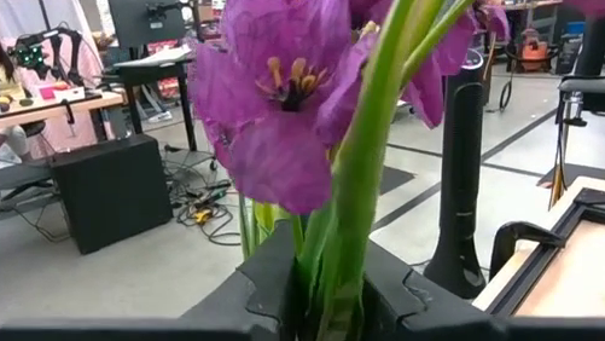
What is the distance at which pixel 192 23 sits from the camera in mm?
2996

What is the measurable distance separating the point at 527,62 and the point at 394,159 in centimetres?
347.6

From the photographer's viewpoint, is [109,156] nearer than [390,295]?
No

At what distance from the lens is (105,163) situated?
214.4 centimetres

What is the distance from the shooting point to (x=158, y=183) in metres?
2.38

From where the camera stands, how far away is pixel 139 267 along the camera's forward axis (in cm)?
205.3

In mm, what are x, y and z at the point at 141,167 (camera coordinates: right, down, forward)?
(-964, -18, 2285)

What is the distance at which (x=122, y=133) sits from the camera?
2.51 meters

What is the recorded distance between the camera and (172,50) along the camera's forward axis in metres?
3.00

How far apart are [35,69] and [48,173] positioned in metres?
0.74

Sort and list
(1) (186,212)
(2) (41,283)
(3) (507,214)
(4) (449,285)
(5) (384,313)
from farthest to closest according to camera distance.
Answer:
(1) (186,212)
(3) (507,214)
(2) (41,283)
(4) (449,285)
(5) (384,313)

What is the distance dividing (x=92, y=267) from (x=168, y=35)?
1762 mm

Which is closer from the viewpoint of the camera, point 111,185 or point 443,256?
point 443,256

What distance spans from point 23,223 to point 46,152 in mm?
584

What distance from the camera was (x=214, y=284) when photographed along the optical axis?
1.90 m

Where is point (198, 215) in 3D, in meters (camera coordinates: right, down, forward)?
(-0.684, 0.297, 2.533)

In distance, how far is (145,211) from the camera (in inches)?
93.56
